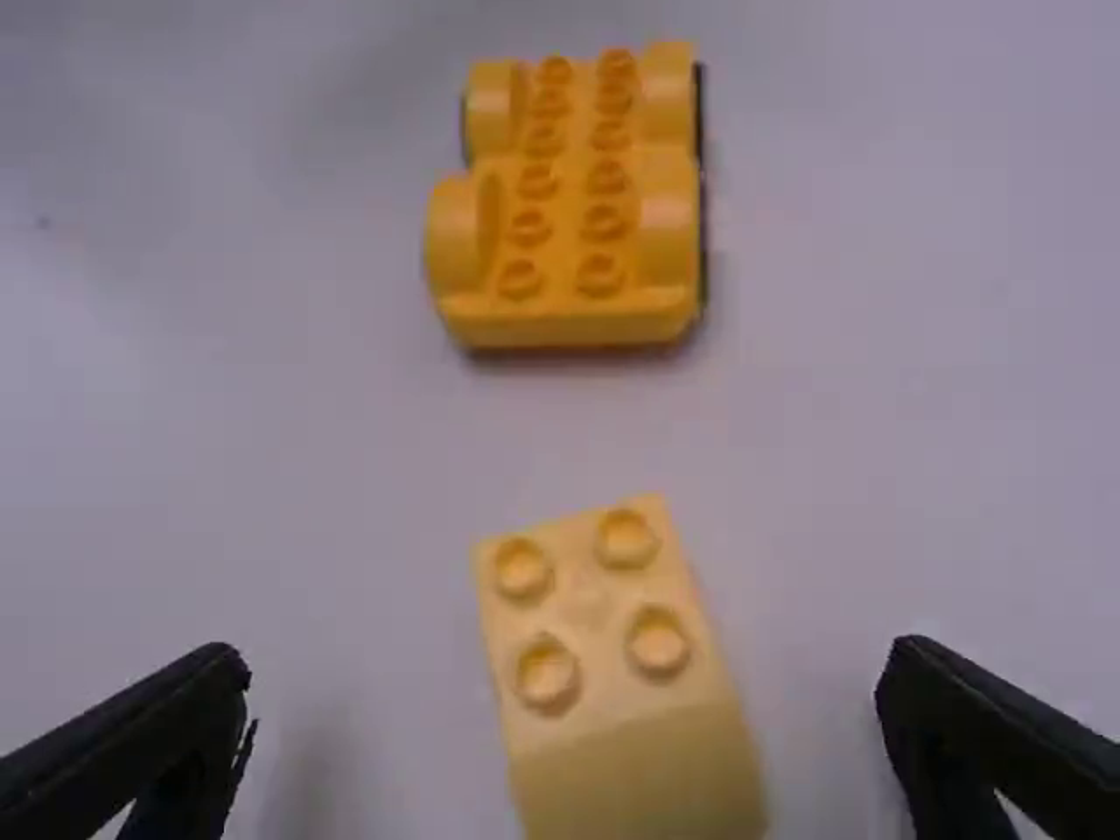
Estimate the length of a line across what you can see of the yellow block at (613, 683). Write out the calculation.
True size ~ 3.2 cm
Endpoints: (500, 704), (722, 663)
Size in pixels = sqrt((722 - 500)**2 + (704 - 663)**2) = 226 px
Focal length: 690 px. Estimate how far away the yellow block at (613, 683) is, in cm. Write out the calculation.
Depth = focal length * true size / size in pixels = 690 * 3.2 / 226 = 9.8 cm
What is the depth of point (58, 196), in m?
0.232
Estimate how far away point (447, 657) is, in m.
0.122
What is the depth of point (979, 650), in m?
0.110
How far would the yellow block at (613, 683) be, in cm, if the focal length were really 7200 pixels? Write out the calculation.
Depth = focal length * true size / size in pixels = 7200 * 3.2 / 226 = 101.9 cm
